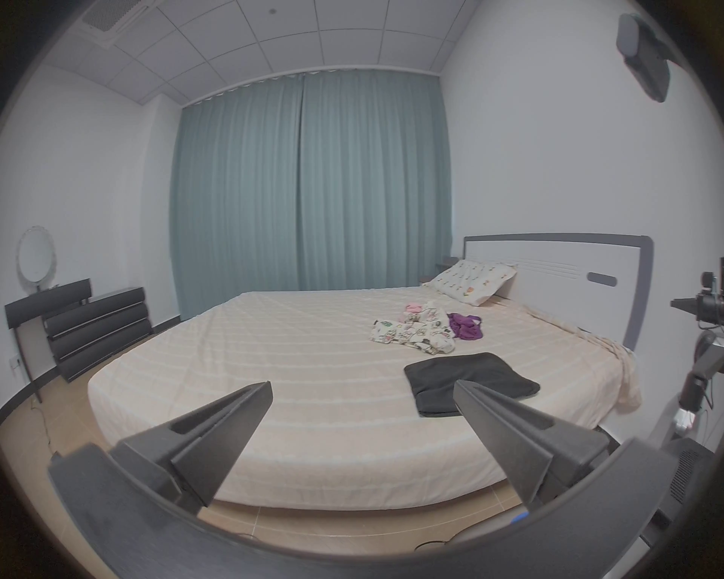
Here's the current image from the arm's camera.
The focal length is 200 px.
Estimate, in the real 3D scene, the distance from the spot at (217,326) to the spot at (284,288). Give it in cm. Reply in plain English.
The actual distance between the spot at (217,326) and the spot at (284,288) is close to 114.2 centimetres.

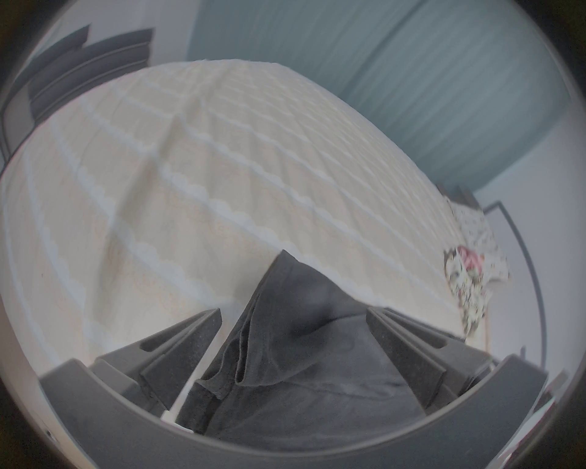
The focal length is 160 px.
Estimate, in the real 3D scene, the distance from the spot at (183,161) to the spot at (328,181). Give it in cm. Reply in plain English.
The actual distance between the spot at (183,161) and the spot at (328,181) is close to 21.2 centimetres.

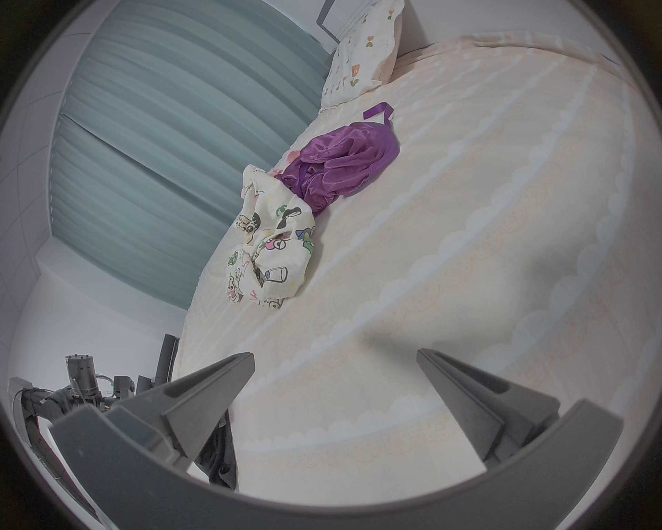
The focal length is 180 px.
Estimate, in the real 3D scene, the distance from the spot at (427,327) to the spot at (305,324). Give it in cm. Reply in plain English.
The actual distance between the spot at (427,327) and the spot at (305,324) is close to 12.7 centimetres.

